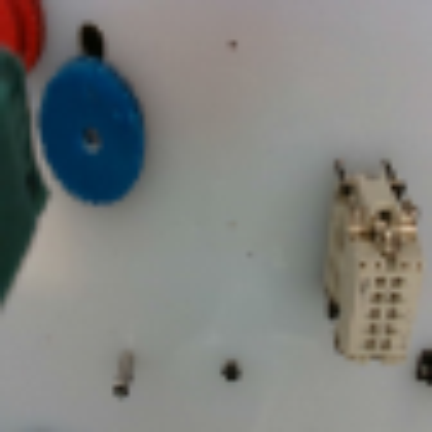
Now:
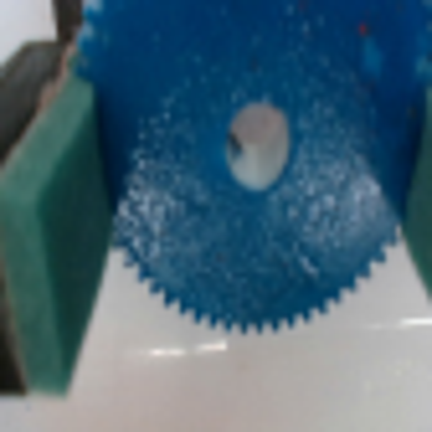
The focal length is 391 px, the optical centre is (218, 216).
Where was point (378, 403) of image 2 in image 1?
out of view
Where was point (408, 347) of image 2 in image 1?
out of view
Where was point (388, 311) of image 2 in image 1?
out of view
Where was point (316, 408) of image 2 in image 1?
out of view
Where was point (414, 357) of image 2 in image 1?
out of view
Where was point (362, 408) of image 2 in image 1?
out of view
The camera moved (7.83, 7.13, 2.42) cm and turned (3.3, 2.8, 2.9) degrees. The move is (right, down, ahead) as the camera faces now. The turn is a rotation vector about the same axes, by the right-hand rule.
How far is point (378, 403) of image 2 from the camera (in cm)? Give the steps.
Match in image 1: out of view, so can't triangulate
Depth by eye ≈ 38.2 cm
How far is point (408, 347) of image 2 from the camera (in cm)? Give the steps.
Match in image 1: out of view, so can't triangulate
Depth by eye ≈ 36.5 cm
